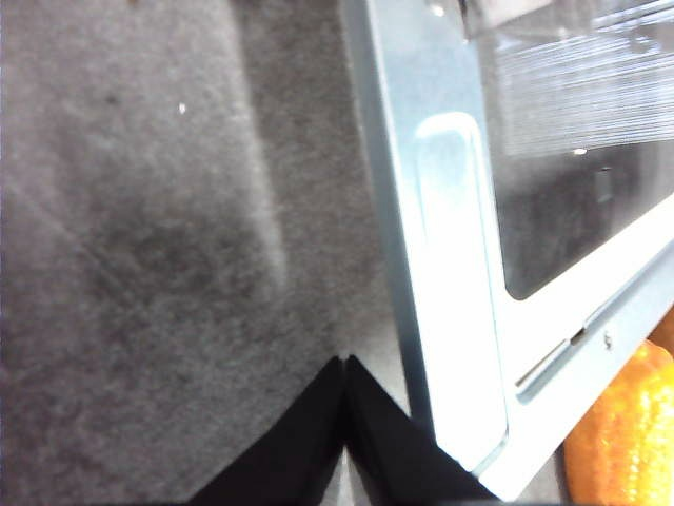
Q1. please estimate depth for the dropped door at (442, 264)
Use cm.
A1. 9.0

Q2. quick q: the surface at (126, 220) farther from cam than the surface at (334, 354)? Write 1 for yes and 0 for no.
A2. 0

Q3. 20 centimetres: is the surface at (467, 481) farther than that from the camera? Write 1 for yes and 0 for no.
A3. 0

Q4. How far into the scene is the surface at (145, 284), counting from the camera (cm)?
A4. 9.6

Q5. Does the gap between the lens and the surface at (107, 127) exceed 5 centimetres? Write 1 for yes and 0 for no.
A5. 1

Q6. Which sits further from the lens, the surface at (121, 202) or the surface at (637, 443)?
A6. surface at (637, 443)

